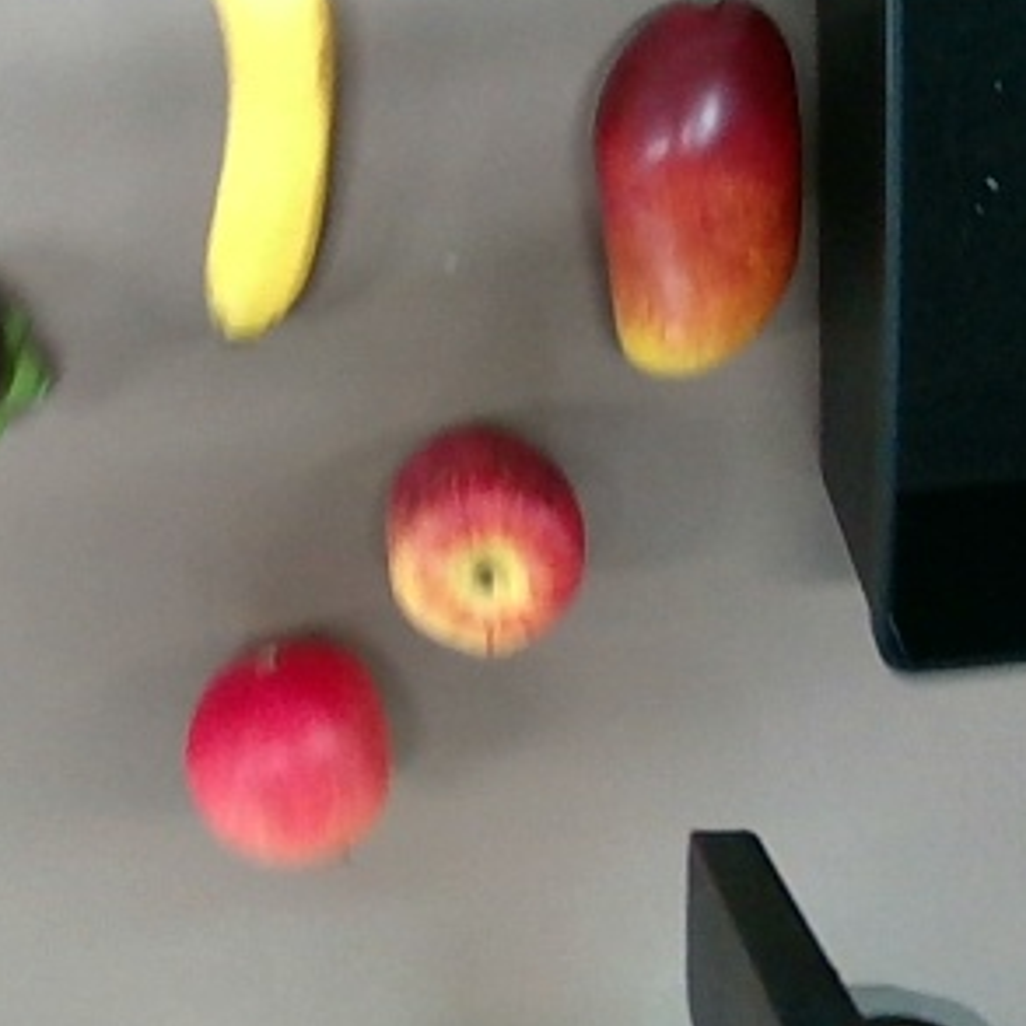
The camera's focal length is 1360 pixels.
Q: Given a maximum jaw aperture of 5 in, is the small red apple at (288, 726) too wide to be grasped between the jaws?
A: No
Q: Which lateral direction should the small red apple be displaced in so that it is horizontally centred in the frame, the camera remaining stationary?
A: right
